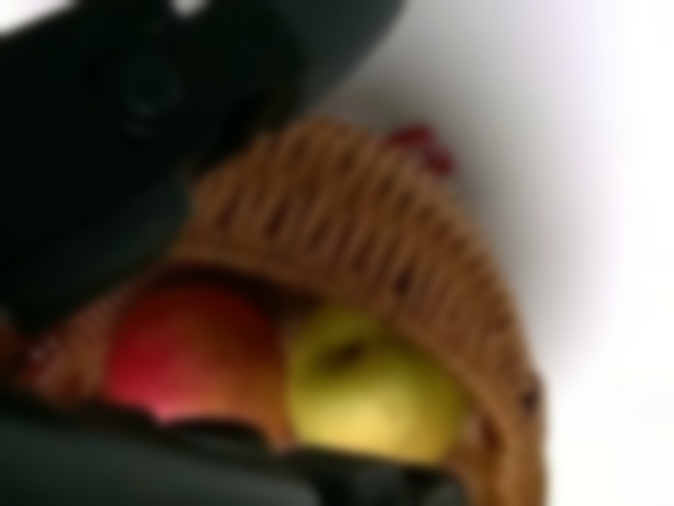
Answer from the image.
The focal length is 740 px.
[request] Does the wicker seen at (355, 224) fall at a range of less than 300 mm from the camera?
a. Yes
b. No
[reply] a. Yes
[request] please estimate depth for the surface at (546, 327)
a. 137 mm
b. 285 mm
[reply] b. 285 mm
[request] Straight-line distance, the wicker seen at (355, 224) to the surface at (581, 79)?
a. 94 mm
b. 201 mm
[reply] a. 94 mm
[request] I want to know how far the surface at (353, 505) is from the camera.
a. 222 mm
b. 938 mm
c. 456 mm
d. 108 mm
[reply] d. 108 mm
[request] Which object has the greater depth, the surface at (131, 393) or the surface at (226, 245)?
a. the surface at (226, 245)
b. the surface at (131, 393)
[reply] b. the surface at (131, 393)
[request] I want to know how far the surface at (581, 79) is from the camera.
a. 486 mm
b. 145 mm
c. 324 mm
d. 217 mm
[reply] d. 217 mm
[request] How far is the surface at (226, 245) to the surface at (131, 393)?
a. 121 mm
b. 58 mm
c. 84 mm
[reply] c. 84 mm
